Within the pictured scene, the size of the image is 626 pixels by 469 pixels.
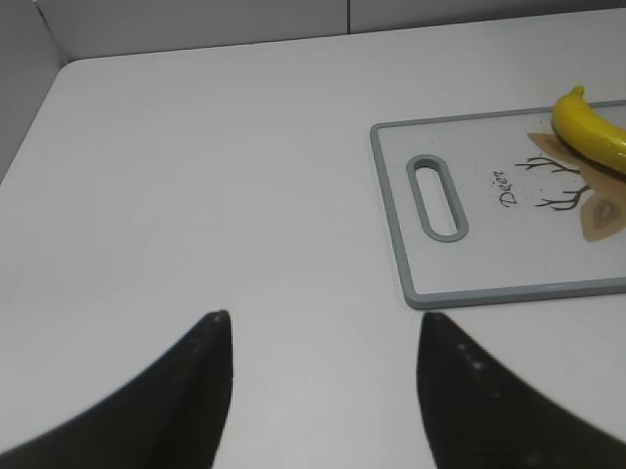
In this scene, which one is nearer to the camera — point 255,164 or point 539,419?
point 539,419

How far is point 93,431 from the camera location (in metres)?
0.069

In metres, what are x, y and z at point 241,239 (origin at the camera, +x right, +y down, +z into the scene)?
(-0.068, 0.018, 0.438)

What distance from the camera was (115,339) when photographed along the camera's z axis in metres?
0.381

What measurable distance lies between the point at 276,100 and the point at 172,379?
1.697 feet

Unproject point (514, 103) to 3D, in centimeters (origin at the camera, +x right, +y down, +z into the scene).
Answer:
(22.2, -13.1, 53.8)

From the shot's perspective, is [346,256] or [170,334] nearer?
[170,334]

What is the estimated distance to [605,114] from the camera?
0.504 m

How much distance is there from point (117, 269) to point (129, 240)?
0.103 feet

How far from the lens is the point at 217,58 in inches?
25.26

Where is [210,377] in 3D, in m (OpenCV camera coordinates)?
(-0.022, 0.033, 0.100)

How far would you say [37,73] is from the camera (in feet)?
1.958

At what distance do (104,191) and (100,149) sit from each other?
0.227 feet

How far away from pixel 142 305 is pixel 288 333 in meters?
0.126

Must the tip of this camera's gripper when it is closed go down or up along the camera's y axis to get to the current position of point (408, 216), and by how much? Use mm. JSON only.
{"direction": "up", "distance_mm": 36}

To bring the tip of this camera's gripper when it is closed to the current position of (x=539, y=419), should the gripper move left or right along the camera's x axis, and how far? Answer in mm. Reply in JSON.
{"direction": "right", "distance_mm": 31}

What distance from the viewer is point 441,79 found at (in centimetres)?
57.6

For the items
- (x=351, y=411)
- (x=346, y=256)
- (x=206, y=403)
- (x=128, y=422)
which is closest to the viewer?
(x=128, y=422)

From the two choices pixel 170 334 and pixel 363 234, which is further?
pixel 363 234

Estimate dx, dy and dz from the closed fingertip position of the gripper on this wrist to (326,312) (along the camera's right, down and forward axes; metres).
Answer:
(0.006, 0.041, 0.264)

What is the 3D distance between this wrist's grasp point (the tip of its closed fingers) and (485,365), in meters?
0.042

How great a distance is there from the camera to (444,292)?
1.253 ft

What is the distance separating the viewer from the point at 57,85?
0.624 meters

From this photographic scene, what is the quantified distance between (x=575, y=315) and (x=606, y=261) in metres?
0.058

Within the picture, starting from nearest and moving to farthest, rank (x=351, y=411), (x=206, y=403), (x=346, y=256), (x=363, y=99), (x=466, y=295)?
(x=206, y=403), (x=351, y=411), (x=466, y=295), (x=346, y=256), (x=363, y=99)

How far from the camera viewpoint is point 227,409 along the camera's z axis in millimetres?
113

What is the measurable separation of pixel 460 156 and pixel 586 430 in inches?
17.06
